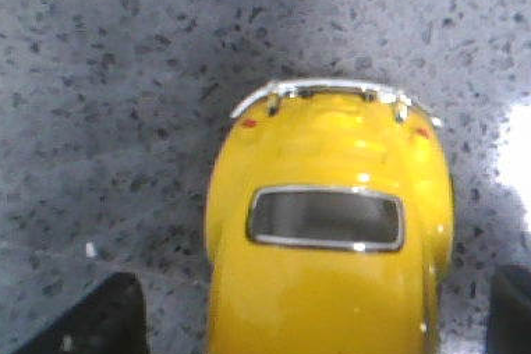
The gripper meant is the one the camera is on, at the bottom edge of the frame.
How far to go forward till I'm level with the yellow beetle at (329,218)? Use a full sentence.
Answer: Along the gripper's pointing direction, the yellow beetle at (329,218) lies ahead of the fingertips by 5 mm.
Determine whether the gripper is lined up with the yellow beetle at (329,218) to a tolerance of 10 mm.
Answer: no
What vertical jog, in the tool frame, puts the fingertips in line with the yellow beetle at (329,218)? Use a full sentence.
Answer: The up/down move of the end effector in its own frame that lines it up with the yellow beetle at (329,218) is 22 mm up.
